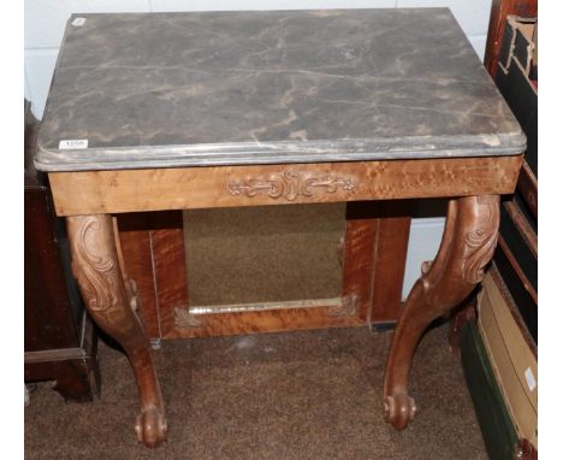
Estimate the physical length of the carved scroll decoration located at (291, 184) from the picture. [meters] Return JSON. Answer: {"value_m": 0.22}
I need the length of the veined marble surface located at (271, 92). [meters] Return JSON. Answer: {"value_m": 0.79}
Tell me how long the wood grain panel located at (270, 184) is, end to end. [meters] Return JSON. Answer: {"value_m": 0.81}
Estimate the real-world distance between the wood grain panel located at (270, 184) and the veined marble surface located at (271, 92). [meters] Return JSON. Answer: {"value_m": 0.18}
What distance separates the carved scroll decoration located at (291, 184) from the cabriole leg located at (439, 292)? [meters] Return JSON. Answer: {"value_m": 0.44}
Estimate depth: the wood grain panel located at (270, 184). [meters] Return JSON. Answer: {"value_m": 2.07}
